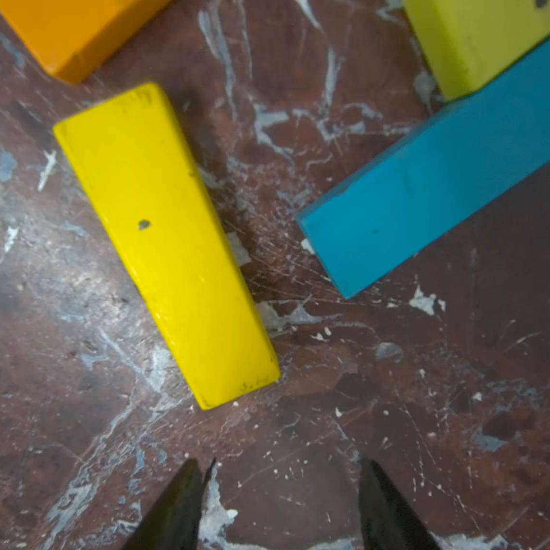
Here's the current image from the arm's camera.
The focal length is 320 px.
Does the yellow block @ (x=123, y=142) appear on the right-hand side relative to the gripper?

No

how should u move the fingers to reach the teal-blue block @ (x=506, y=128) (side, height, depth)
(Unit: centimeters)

Right: 6.7 centimetres, up: 8.5 centimetres and forward: 4.3 centimetres

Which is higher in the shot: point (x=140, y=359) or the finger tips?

Point (x=140, y=359)

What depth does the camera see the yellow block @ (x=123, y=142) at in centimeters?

8.6 centimetres

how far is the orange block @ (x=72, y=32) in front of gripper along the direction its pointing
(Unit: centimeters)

3.3 centimetres

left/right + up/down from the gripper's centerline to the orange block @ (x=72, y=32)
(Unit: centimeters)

Left: 5.0 centimetres and up: 10.5 centimetres

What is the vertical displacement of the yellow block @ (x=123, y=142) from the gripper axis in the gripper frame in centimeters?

Up: 8.2 centimetres

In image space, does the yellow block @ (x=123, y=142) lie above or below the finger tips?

Above

